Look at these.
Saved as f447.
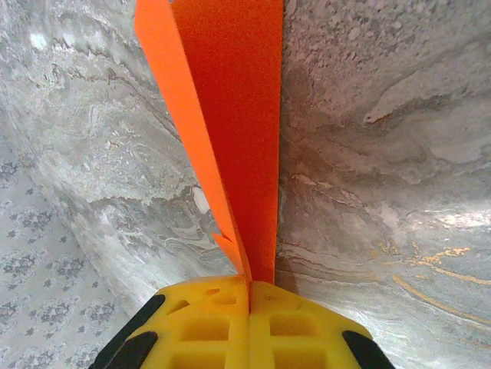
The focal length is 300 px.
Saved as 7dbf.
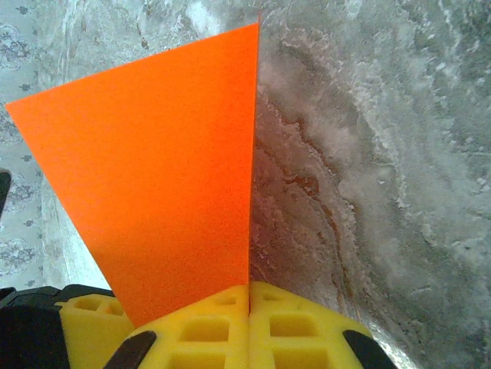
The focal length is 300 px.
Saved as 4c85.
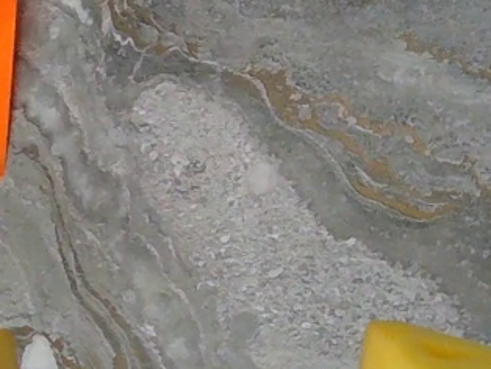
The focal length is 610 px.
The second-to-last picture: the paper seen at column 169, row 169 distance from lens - 4.3 inches
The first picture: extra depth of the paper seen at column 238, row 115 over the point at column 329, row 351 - 1.8 inches
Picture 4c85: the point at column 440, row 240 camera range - 8.1 inches
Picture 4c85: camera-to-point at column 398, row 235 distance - 8.3 inches
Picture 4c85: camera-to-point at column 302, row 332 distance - 8.7 inches
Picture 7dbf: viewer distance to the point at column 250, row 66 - 4.0 inches
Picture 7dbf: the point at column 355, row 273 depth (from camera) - 3.7 inches
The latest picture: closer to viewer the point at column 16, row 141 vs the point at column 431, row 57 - The point at column 431, row 57
